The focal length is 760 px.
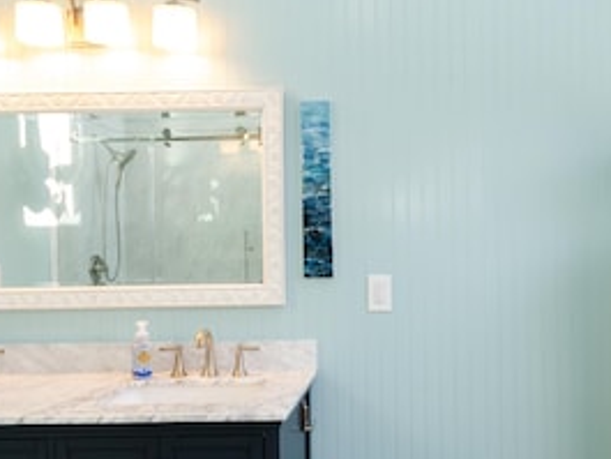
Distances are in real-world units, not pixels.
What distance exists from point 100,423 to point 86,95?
121cm

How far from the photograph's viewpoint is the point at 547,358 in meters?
2.55

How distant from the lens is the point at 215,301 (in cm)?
269

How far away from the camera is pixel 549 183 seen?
2.57 m

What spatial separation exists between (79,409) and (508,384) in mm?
1378

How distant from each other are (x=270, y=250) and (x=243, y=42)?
0.74 metres

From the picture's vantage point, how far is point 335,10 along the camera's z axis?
8.90ft

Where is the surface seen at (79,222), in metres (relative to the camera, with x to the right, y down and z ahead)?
(-0.77, -0.02, 2.78)

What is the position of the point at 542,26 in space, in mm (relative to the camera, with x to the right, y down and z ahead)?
(837, -712, 2590)

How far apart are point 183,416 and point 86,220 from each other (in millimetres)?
988

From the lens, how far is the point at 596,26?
8.40 ft

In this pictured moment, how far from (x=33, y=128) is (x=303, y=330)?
118 cm

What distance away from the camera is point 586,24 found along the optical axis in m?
2.56

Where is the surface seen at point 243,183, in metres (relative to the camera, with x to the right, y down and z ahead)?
(-0.20, -0.16, 2.70)

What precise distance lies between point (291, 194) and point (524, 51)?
96 cm

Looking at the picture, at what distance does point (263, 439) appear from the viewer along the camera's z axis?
80.2 inches

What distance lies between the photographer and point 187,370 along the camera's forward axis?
267 cm

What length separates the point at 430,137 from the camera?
2643mm
